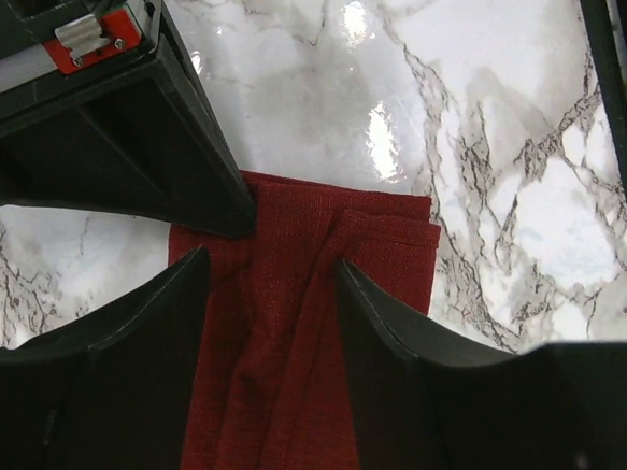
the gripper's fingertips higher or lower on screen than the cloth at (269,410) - higher
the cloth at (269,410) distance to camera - 16.8 cm
